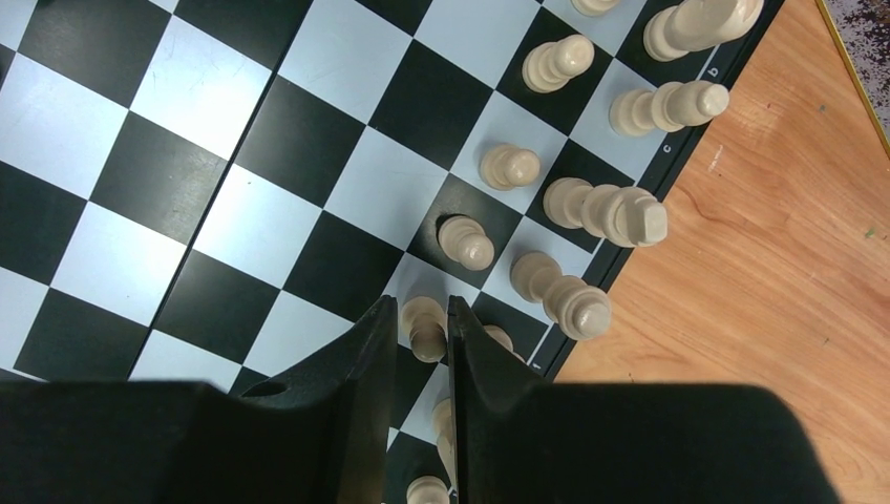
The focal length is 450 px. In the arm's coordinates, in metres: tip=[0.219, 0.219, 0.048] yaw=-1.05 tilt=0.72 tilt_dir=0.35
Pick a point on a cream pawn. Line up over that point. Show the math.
Cream pawn: at (425, 329)
Going straight down, the gripper lands at: (420, 302)
Error right in the image ≈ 0.000 m
Error up in the image ≈ -0.006 m
Image right, in the arm's axes = (cos(yaw), sin(yaw)) = (cos(-1.05), sin(-1.05)) = (0.498, -0.867)
Image up, in the arm's axes = (-sin(yaw), cos(yaw)) = (0.867, 0.498)
Move = error right · image right + error up · image up = 0.000 · (0.498, -0.867) + (-0.006) · (0.867, 0.498) = (-0.005, -0.003) m
Goal = tip + move = (0.219, 0.219) + (-0.005, -0.003) = (0.214, 0.216) m
Length of the move = √((-0.005)² + (-0.003)²) = 0.006 m
Lined up to begin with (within 0.02 m)? 0.006 < 0.02, so yes
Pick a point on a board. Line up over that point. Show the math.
Board: at (262, 138)
Going straight down, the gripper lands at: (420, 302)
Error right in the image ≈ -0.050 m
Error up in the image ≈ 0.055 m
Image right, in the arm's axes = (cos(yaw), sin(yaw)) = (cos(-1.05), sin(-1.05)) = (0.498, -0.867)
Image up, in the arm's axes = (-sin(yaw), cos(yaw)) = (0.867, 0.498)
Move = error right · image right + error up · image up = -0.050 · (0.498, -0.867) + 0.055 · (0.867, 0.498) = (0.023, 0.071) m
Goal = tip + move = (0.219, 0.219) + (0.023, 0.071) = (0.242, 0.290) m
Length of the move = √(0.023² + 0.071²) = 0.075 m
Lined up to begin with (within 0.02 m)? 0.075 ≥ 0.02, so no
